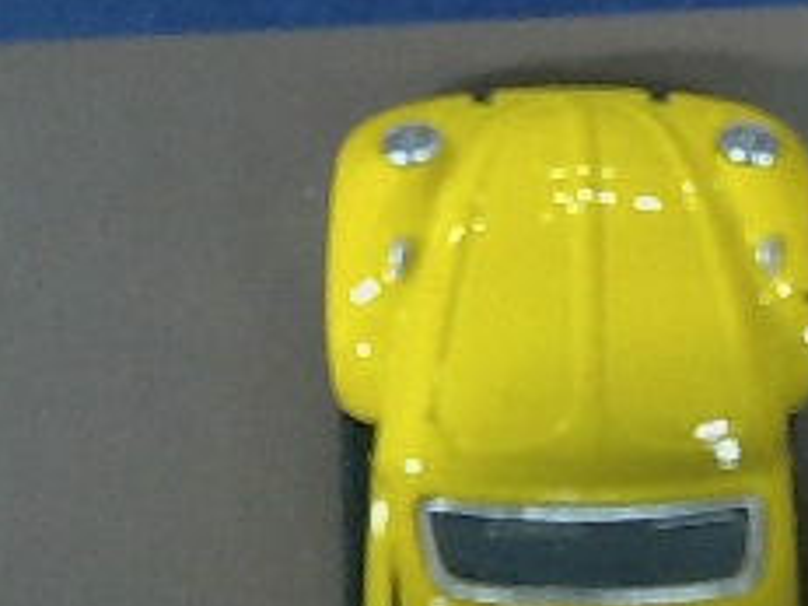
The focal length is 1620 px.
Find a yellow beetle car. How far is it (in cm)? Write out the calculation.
Location: (568, 471)
Edges: (365, 542), (795, 542)
Apparent span = 795 − 365 = 430 px
True span ≈ 3.9 cm
Depth = focal length × true span ÷ apparent span = 1620 × 3.9 ÷ 430 = 14.7 cm
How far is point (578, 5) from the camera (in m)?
0.169
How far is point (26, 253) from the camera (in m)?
0.171
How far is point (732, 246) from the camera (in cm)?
14.8
